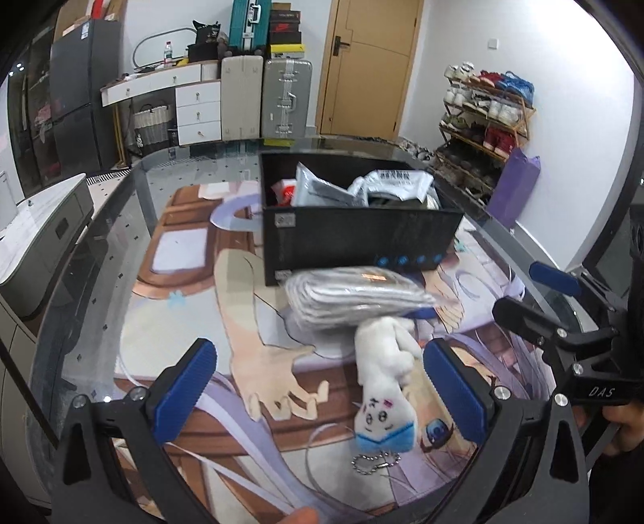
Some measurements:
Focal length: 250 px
(1) Estimate the distance between the camera and the mat at column 188, row 322. In millimetres, please.
Solution: 165
(2) From the camera, how far is the black box at column 358, row 241, in millimetres?
Solution: 188
(3) The surface at column 328, row 402 is how far from the camera, in millimetres?
Solution: 139
(4) Could you tell me how far apart the surface at column 179, row 228 and the surface at column 438, row 298 really are, in millimetres?
Solution: 282
(5) Depth to the surface at column 202, row 120, please. In millimetres, please.
Solution: 1438
